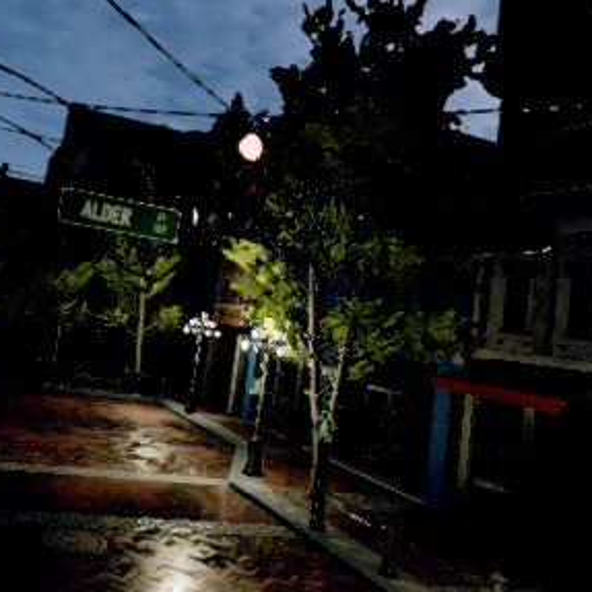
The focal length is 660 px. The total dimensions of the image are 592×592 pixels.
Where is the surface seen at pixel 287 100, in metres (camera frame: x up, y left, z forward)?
(4.26, 0.24, 14.06)

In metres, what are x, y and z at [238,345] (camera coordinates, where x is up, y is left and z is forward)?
(-1.90, 2.52, 27.00)

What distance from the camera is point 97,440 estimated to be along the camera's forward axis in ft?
56.7

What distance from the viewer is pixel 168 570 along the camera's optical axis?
9.58 m

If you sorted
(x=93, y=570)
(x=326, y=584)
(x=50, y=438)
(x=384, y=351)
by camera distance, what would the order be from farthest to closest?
(x=50, y=438)
(x=384, y=351)
(x=326, y=584)
(x=93, y=570)

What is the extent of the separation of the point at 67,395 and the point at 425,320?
591 inches

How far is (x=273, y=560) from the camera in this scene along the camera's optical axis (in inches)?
433

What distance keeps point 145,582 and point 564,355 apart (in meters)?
9.36

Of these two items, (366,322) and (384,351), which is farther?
(384,351)

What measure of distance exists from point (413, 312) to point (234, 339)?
14.9m

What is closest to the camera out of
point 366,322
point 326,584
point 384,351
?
point 326,584

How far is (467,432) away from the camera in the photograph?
16125 mm

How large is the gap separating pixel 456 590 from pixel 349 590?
1.71 m

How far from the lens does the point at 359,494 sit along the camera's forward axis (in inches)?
646

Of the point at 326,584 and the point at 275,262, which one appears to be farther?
the point at 275,262

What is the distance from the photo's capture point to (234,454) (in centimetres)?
1893

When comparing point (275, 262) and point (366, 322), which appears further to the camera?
point (275, 262)

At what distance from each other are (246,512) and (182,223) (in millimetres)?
25115

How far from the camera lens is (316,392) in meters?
15.2

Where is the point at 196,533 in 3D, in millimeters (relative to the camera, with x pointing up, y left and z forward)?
(-3940, 1763, 11453)

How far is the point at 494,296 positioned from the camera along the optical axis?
1611 cm

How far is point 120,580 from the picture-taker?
8.85 metres

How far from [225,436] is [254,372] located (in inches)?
172
